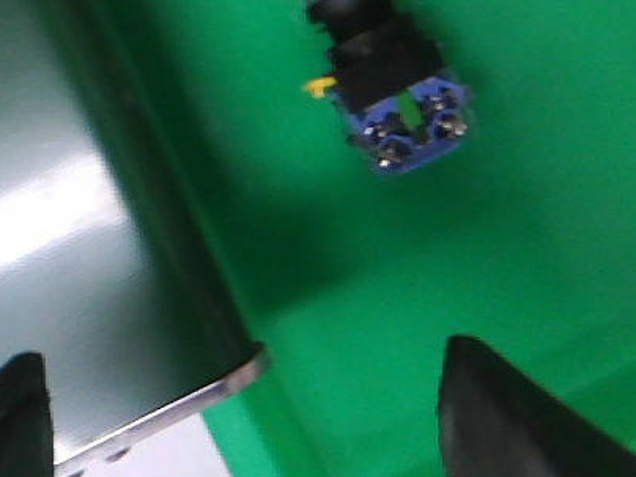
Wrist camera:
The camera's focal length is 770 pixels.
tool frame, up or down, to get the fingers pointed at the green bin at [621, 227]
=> down
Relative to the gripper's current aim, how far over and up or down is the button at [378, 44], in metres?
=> right 0.040 m, up 0.032 m
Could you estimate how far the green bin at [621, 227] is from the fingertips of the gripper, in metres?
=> 0.188 m
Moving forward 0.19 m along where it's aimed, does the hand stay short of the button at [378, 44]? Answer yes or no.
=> no
